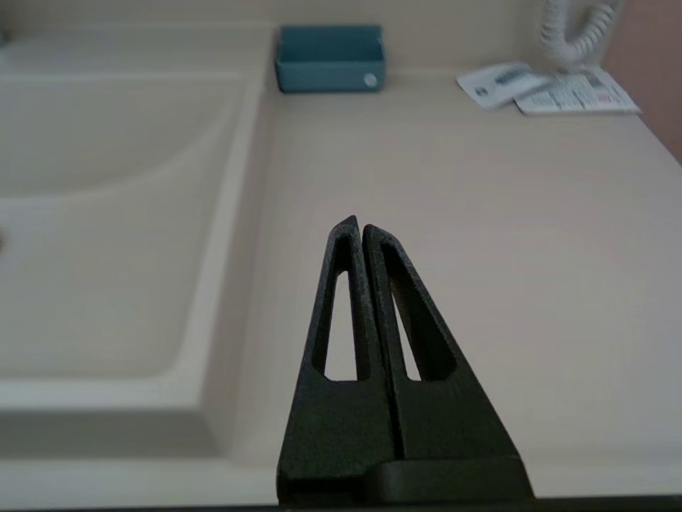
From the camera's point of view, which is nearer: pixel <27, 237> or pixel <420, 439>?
pixel <420, 439>
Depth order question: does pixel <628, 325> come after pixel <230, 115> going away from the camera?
no
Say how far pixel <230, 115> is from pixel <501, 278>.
0.284 meters
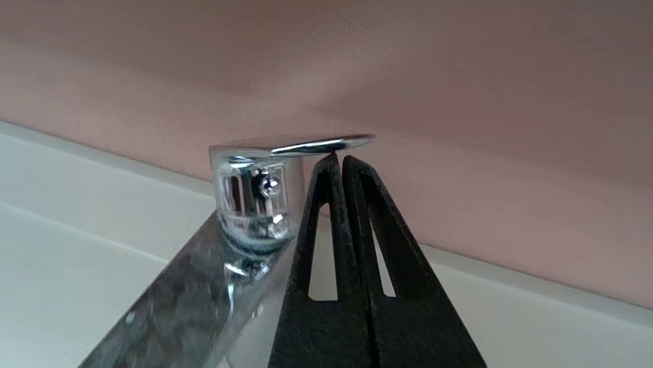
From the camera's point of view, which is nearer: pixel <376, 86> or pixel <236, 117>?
pixel <376, 86>
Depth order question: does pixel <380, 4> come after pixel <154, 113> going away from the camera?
no
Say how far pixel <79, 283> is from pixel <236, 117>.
0.185 meters
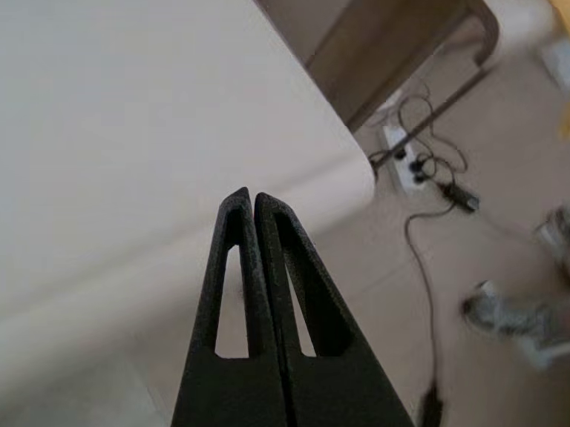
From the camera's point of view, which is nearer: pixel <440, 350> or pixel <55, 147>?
pixel <55, 147>
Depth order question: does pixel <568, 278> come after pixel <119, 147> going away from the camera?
yes
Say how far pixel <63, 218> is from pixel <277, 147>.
0.149 meters
